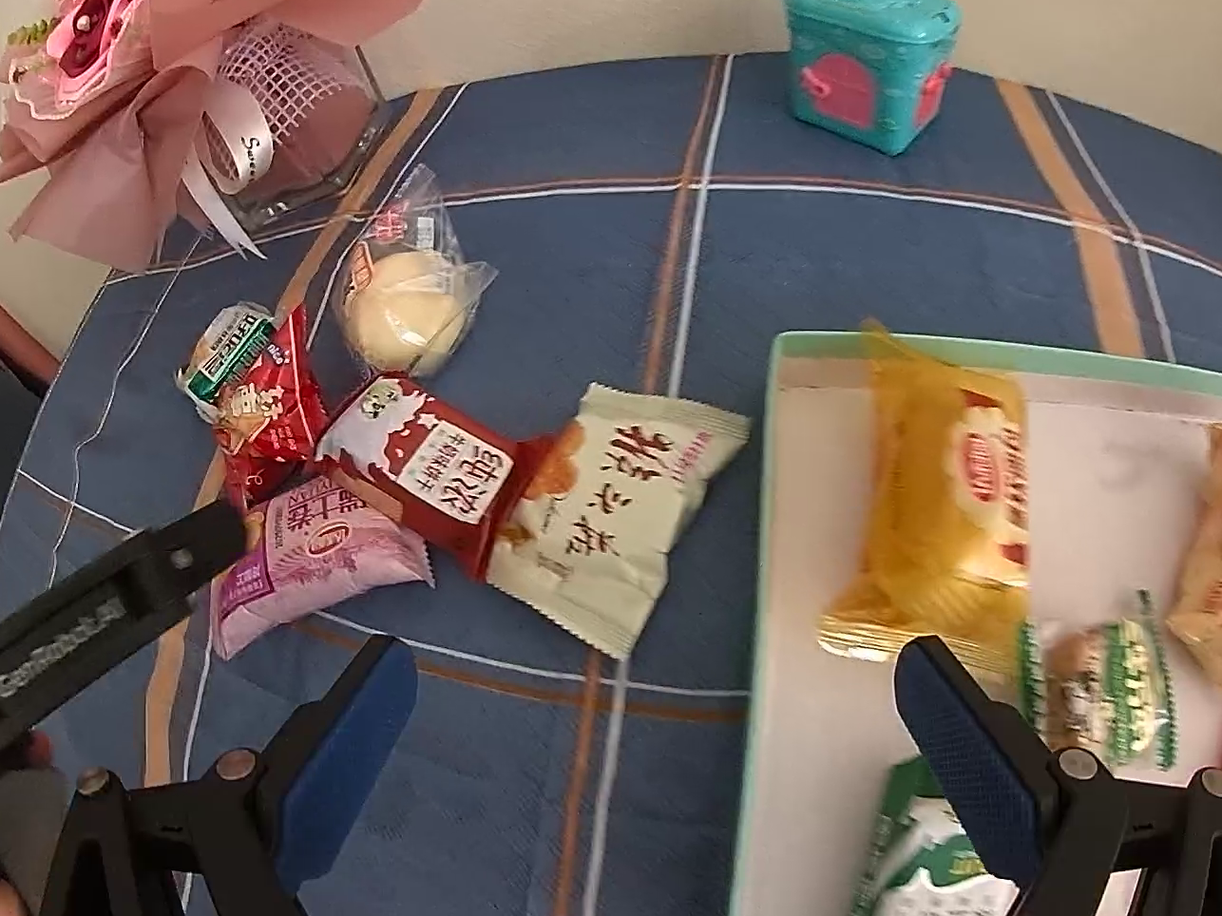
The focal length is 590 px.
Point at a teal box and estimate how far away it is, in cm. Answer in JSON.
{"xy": [872, 43], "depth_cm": 20.6}
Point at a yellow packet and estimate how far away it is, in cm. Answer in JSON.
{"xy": [946, 536], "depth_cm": 13.6}
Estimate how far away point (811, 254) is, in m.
0.236
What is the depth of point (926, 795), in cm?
13.1
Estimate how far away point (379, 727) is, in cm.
8.6
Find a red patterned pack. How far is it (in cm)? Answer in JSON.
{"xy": [397, 446], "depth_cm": 18.6}
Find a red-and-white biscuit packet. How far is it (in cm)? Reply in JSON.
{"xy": [582, 549], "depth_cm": 18.7}
